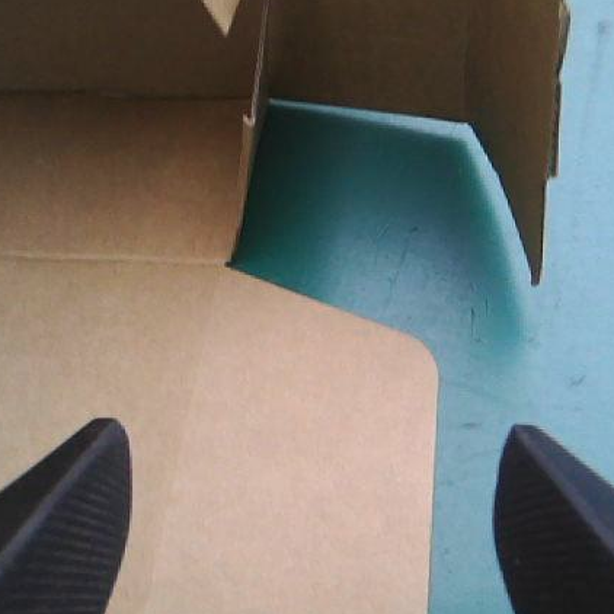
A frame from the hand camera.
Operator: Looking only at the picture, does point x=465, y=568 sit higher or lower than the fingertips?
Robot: Lower
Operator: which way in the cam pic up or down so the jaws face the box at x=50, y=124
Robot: Up
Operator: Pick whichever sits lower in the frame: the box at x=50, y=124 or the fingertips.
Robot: The fingertips
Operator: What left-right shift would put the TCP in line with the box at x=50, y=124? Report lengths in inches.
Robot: 5.3 inches left
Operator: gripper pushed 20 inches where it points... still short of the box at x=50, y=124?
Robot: No
